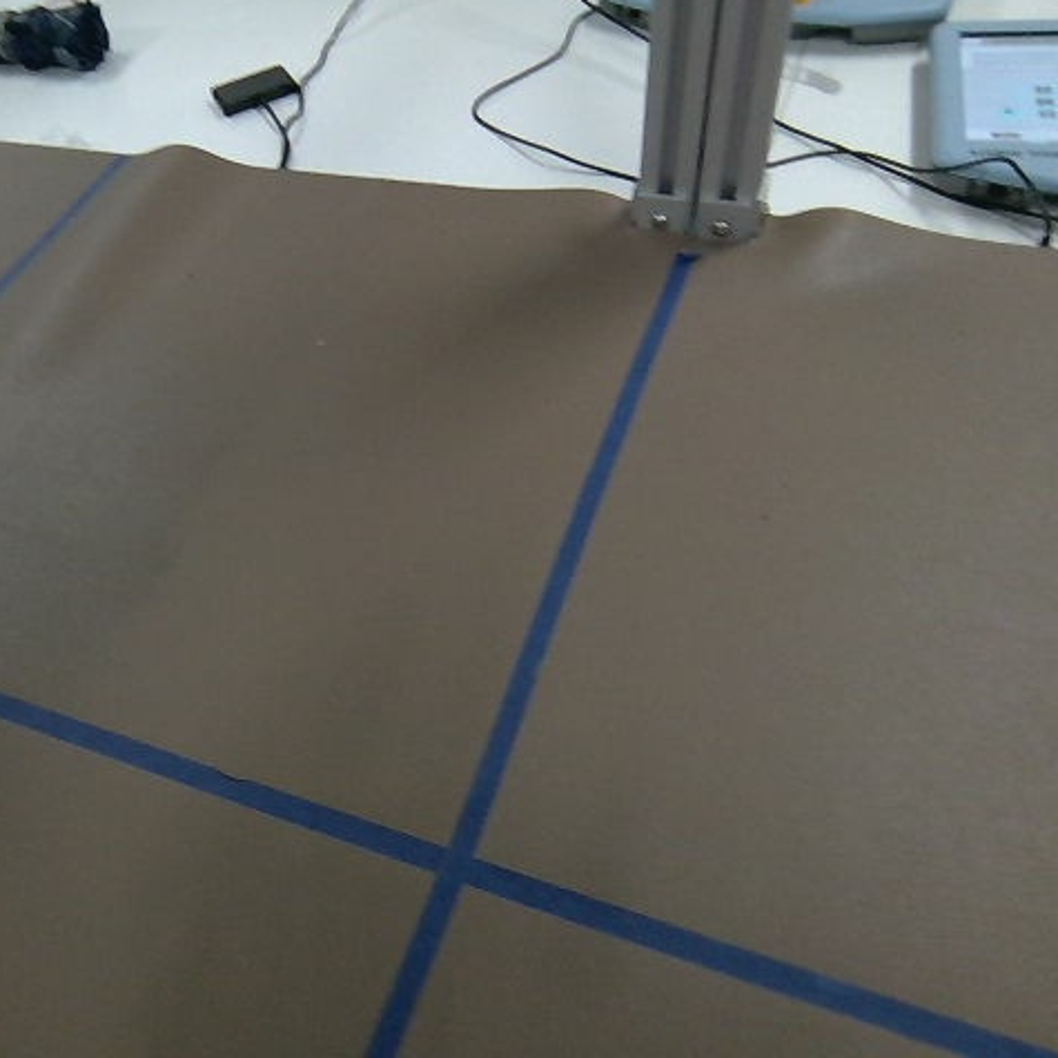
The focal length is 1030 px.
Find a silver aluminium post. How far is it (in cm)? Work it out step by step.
Position in the image: (698, 123)
Opposite edges: (644, 109), (776, 123)
Apparent size = sqrt((776 - 644)^2 + (123 - 109)^2) = 133 px
True size ≈ 6.5 cm
Distance from the camera = focal length * true size / apparent size = 1030 * 6.5 / 133 = 50.3 cm
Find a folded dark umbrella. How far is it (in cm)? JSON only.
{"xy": [10, 34], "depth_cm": 105.6}
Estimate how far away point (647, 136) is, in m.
0.531
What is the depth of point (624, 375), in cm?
50.9
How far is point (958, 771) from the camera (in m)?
0.362
